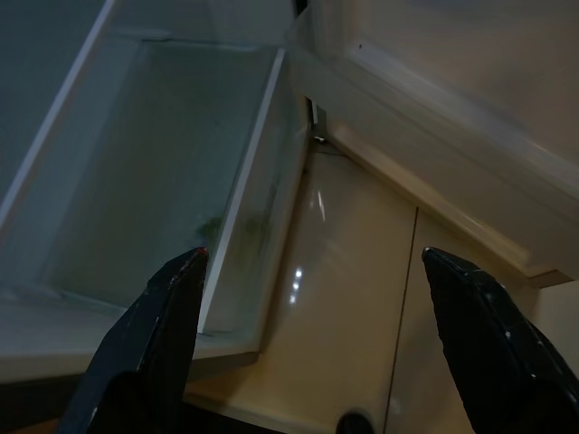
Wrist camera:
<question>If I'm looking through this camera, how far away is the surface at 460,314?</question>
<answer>approx. 8.7 cm</answer>
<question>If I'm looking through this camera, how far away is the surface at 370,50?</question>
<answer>approx. 30.8 cm</answer>
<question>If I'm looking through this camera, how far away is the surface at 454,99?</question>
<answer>approx. 29.0 cm</answer>
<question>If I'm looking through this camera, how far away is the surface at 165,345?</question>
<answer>approx. 7.4 cm</answer>
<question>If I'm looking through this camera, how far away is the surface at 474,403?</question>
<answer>approx. 8.2 cm</answer>
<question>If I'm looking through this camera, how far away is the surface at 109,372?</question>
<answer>approx. 6.5 cm</answer>
